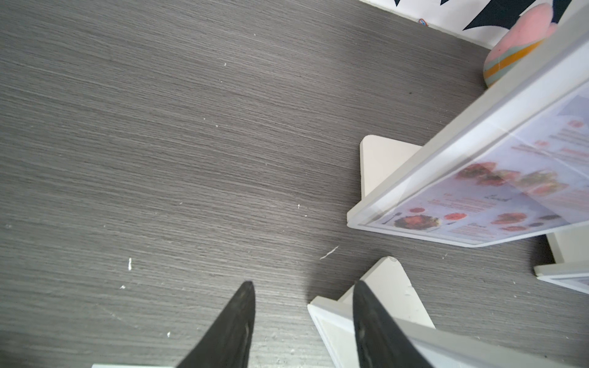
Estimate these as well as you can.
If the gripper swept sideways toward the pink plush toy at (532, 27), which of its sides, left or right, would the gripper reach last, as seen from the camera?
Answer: Right
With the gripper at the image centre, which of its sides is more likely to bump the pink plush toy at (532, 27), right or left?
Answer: Right
